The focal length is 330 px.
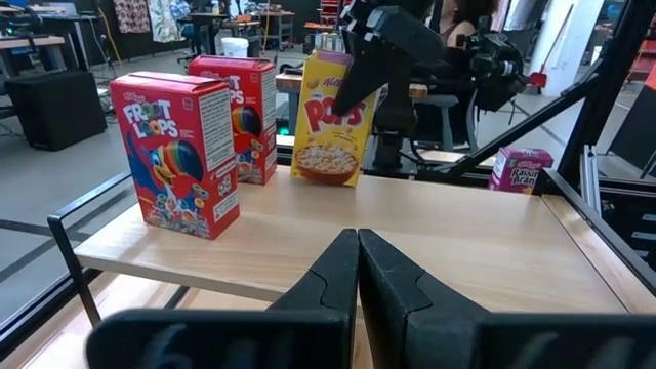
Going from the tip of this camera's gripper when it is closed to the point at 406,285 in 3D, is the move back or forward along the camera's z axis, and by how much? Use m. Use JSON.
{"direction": "back", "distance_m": 0.041}

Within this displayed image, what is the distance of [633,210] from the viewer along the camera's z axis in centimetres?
67.7

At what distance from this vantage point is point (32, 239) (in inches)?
71.86

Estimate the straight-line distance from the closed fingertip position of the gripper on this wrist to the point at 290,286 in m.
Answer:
0.14

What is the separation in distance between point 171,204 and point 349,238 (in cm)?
22.0

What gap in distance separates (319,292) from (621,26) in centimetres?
73.4

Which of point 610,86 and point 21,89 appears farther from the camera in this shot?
point 21,89

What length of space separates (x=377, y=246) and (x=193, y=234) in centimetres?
22.9

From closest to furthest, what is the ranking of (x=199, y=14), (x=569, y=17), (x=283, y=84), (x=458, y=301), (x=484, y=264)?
(x=458, y=301), (x=484, y=264), (x=283, y=84), (x=569, y=17), (x=199, y=14)

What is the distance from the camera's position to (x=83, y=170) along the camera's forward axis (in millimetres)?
2568

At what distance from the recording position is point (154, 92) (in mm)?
227

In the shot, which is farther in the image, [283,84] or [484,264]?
[283,84]

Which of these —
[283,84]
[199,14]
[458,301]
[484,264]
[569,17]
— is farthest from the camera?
[199,14]

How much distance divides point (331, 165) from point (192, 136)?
0.15 metres

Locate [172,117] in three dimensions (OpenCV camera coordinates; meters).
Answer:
(-0.110, -0.049, 0.231)

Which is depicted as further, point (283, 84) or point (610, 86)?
point (283, 84)

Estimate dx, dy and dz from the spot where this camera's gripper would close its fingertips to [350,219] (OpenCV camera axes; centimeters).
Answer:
(0.8, 1.1, 20.0)

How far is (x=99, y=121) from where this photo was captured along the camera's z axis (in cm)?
323.3

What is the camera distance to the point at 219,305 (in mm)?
403

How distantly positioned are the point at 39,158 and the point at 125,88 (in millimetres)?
3398

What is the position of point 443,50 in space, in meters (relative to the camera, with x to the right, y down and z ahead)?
(0.085, -0.103, 0.249)

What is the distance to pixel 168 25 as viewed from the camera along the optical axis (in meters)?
5.03

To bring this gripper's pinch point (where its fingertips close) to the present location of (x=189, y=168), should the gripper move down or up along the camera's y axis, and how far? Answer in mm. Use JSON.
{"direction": "up", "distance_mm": 34}

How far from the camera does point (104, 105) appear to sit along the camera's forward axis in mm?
3570

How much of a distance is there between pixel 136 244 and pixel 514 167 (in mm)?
549

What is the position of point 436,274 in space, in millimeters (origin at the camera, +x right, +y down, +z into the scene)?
(80, 65, 249)

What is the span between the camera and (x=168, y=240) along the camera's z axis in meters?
0.27
